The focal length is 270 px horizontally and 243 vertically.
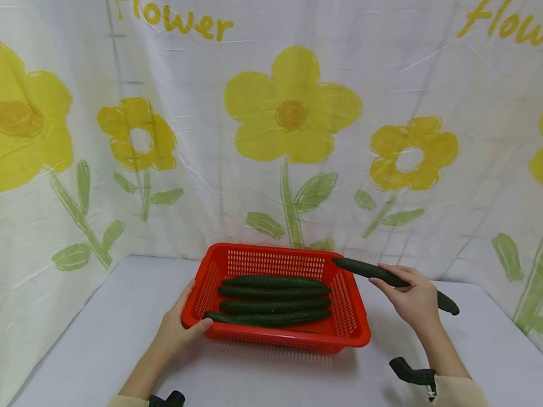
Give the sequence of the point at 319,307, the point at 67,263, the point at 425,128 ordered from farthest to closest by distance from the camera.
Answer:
the point at 319,307 > the point at 425,128 > the point at 67,263

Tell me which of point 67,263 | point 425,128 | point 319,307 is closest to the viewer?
point 67,263

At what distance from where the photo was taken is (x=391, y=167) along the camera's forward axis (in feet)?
2.01

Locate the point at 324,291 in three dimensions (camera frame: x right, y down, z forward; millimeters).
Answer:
(131, 242, 684)

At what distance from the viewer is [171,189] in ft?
2.10

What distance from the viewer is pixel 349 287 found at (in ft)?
1.96

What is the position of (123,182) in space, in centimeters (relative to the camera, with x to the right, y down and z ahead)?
(-35.7, -5.5, 61.3)

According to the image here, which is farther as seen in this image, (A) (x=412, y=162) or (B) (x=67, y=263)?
(A) (x=412, y=162)

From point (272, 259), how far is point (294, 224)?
0.12 metres

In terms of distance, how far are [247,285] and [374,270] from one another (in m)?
0.29

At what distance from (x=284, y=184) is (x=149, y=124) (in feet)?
1.09

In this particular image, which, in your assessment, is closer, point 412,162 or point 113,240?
point 412,162

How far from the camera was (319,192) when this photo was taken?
2.124 ft

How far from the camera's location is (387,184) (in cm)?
63.6

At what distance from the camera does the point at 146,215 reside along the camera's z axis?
66.8 cm

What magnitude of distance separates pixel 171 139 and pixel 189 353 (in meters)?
0.49

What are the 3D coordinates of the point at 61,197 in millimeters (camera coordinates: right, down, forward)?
(-399, -12, 471)

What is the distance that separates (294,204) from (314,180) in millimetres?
89

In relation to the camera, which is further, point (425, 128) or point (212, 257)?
point (212, 257)

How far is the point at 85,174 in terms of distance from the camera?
1.865ft

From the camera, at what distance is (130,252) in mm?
739

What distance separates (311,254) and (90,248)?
52.9 cm

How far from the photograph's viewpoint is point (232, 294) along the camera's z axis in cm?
63.6
